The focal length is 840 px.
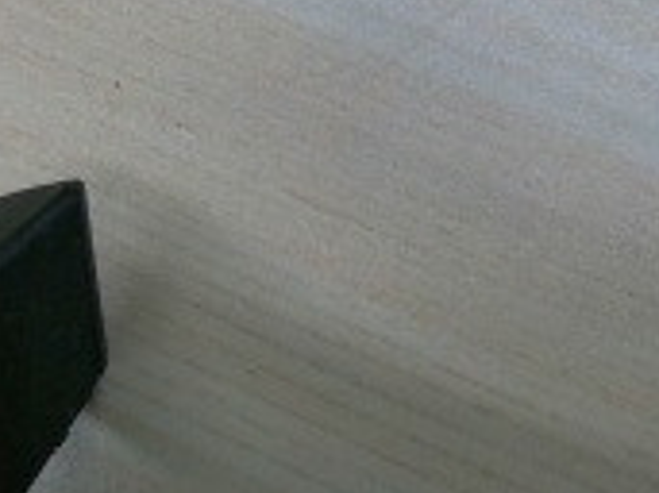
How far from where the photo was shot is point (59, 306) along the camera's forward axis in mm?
79

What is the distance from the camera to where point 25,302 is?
2.91 inches

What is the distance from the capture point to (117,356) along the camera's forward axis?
0.10 m

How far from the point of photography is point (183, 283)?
102 mm

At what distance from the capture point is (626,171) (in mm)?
96

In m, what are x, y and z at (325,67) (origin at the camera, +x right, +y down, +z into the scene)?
(0.000, -0.022, 0.103)

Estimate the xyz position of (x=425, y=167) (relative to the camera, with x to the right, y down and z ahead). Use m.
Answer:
(0.012, -0.010, 0.100)

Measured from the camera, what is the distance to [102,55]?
0.11 m

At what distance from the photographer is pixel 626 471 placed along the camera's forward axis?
3.67 inches

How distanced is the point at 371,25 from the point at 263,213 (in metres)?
0.03

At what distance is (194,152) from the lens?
104 millimetres

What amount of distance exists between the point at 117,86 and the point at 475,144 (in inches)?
1.76

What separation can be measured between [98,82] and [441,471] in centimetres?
6.2

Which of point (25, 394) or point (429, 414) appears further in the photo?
point (429, 414)

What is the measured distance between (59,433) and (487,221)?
0.05 m

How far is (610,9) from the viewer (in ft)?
0.32

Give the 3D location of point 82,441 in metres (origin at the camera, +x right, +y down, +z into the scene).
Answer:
(-0.027, 0.022, 0.101)

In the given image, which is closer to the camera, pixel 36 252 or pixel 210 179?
pixel 36 252

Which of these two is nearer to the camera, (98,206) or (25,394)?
(25,394)
